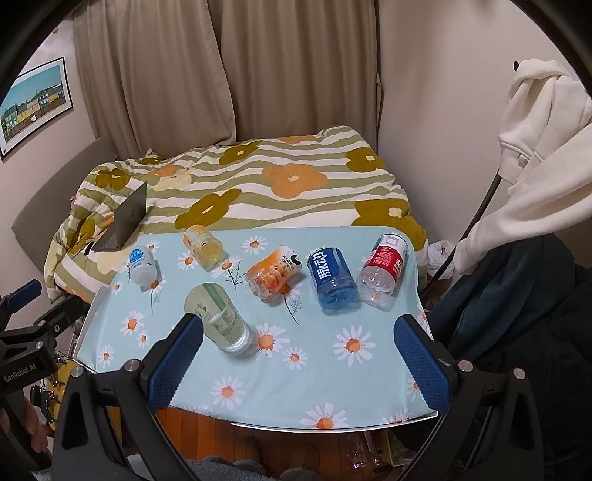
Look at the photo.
closer one (the surface at [250, 143], the surface at [170, 419])	the surface at [170, 419]
closer one (the surface at [432, 187], the surface at [175, 158])	the surface at [432, 187]
closer one (the surface at [137, 123], the surface at [130, 199])	the surface at [130, 199]
camera range to the surface at [330, 280]	34 centimeters
3D dist the surface at [432, 187] to the surface at [250, 143]	109 centimeters
the surface at [170, 419] distance from the surface at [137, 123]	201 centimeters
